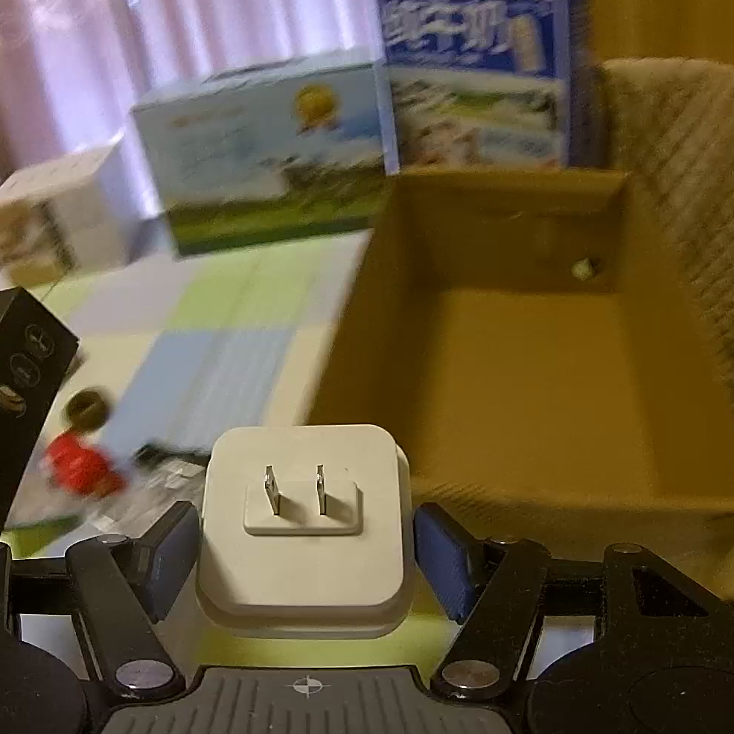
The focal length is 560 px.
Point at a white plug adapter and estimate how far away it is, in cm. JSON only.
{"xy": [306, 515], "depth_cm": 13.1}
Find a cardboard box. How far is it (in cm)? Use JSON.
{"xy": [264, 152], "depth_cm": 57.3}
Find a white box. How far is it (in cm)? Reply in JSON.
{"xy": [62, 216], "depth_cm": 62.4}
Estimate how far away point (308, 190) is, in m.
0.61
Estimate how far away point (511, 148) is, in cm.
52.4
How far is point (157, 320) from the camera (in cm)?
58.0
